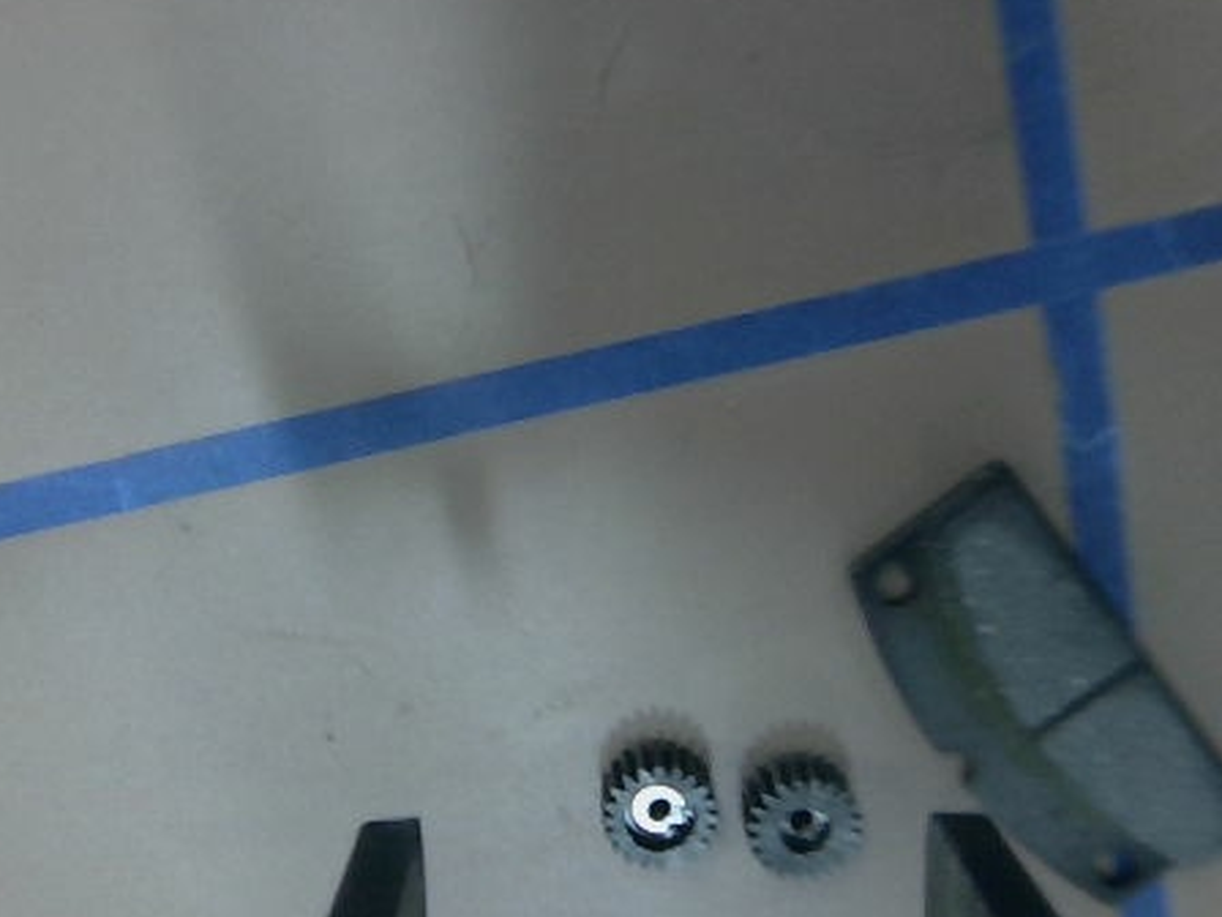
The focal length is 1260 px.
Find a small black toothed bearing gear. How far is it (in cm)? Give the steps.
Location: (661, 811)
Edge pixels: (660, 740), (660, 866)
Span in the image = 866 − 740 = 126 px
Physical span ≈ 2.5 cm
Depth = focal length × physical span ÷ span in the image = 1260 × 2.5 ÷ 126 = 25.0 cm
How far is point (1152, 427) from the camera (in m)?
0.226
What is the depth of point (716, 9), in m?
0.208
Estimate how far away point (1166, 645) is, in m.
0.236
